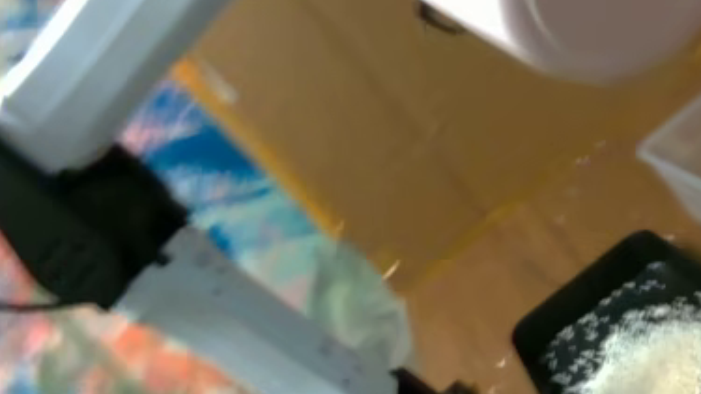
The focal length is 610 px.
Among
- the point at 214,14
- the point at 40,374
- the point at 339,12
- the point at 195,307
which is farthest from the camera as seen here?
the point at 40,374

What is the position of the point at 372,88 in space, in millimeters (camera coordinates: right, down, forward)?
(38, -165, 943)

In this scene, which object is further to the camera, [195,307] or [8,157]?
[195,307]

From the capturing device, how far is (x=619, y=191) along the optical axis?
775 millimetres

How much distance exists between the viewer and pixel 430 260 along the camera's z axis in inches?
40.18

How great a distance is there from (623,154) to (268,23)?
1.807 feet

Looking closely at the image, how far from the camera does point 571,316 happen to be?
0.624 metres

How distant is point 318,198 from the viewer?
3.242 ft

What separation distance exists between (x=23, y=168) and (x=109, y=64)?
0.252 ft

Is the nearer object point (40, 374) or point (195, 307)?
point (195, 307)

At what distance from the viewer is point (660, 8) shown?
117 mm

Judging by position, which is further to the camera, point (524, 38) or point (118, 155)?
point (118, 155)

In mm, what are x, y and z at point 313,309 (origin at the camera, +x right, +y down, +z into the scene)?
(-62, 198, 1074)

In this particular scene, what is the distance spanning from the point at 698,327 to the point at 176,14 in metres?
0.473

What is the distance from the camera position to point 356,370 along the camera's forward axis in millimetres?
448

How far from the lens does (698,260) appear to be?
559mm

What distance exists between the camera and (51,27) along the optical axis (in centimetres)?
35.1

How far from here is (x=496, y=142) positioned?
0.966 metres

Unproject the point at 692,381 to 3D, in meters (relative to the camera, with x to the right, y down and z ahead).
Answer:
(0.278, 0.150, 0.454)

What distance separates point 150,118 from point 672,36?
949mm

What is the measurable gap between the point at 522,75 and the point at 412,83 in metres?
0.175

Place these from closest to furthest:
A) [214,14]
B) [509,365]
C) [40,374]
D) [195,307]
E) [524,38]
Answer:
[524,38]
[214,14]
[195,307]
[509,365]
[40,374]

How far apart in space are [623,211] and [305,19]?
1.720 feet
